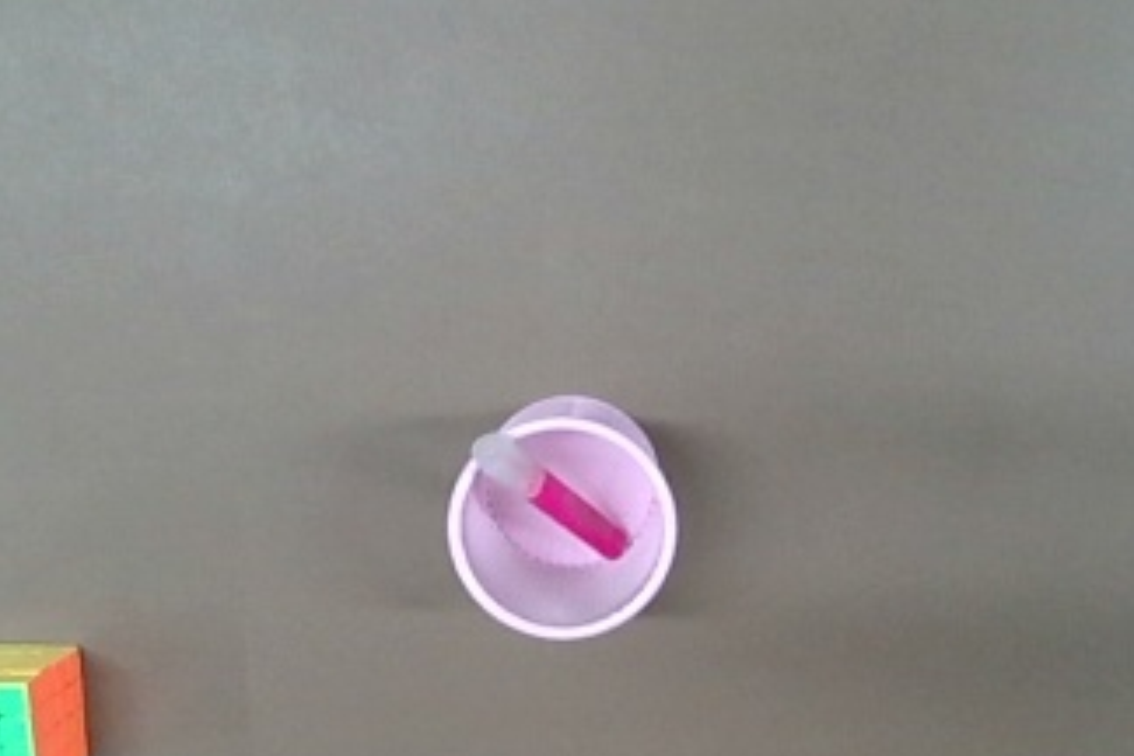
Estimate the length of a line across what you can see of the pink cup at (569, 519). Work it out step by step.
Physical size ~ 9.7 cm
Edge pixels: (484, 605), (650, 439)
Size in pixels = sqrt((650 - 484)**2 + (605 - 439)**2) = 235 px
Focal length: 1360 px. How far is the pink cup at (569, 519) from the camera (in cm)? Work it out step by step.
Distance from the camera = focal length * physical size / size in pixels = 1360 * 9.7 / 235 = 56.1 cm
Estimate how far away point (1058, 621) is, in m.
0.64
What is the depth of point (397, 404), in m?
0.63
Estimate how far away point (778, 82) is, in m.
0.59
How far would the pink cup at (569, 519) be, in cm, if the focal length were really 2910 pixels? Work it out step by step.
Distance from the camera = focal length * physical size / size in pixels = 2910 * 9.7 / 235 = 120.1 cm
